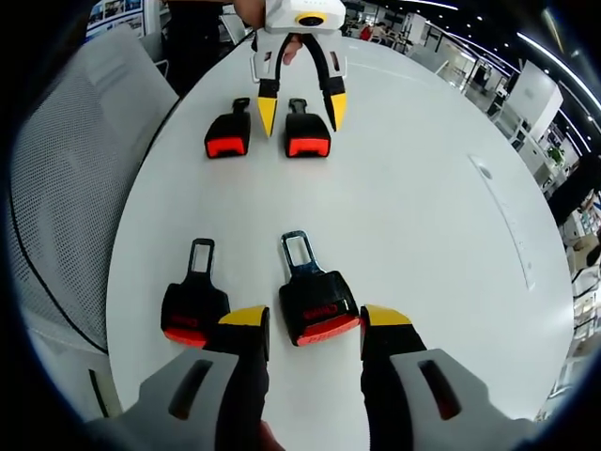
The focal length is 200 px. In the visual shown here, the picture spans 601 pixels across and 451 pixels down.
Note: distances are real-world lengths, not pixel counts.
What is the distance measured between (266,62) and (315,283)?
22.1 cm

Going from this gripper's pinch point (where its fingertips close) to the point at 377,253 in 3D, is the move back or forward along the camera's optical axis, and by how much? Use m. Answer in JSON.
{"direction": "forward", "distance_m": 0.053}

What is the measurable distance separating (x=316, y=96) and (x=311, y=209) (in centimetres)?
25.2

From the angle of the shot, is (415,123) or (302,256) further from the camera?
(415,123)

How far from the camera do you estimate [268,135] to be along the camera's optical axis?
8.57 inches

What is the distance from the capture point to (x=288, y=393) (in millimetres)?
111

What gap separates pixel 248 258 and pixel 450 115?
61.3 cm

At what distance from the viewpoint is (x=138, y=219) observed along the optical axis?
0.162 meters

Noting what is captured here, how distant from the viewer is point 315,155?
220mm

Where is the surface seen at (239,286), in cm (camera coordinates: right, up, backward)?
(-5.5, -4.9, -14.9)

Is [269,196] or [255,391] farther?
[269,196]

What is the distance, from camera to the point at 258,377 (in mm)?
62

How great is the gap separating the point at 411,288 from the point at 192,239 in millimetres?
211

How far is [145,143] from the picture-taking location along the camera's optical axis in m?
0.218

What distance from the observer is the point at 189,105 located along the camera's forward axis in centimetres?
28.0

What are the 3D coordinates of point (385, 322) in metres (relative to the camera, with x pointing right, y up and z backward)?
(0.037, -0.047, -0.082)

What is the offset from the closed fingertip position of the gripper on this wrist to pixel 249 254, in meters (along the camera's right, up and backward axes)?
(-0.054, 0.037, -0.038)

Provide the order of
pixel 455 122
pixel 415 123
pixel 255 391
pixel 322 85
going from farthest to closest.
1. pixel 455 122
2. pixel 415 123
3. pixel 322 85
4. pixel 255 391

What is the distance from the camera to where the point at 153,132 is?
234mm

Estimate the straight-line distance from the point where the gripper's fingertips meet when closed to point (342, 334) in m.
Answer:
0.037

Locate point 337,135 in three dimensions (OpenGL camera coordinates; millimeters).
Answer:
(42, 125, -257)

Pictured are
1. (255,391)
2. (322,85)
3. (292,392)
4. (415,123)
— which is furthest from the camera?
(415,123)

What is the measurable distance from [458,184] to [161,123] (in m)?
0.521

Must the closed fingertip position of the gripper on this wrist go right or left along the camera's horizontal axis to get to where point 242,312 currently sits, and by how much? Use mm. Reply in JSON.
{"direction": "left", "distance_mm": 39}

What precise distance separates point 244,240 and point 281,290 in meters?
0.059

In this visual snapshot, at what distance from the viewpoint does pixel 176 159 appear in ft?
0.687

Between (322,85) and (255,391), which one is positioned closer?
(255,391)
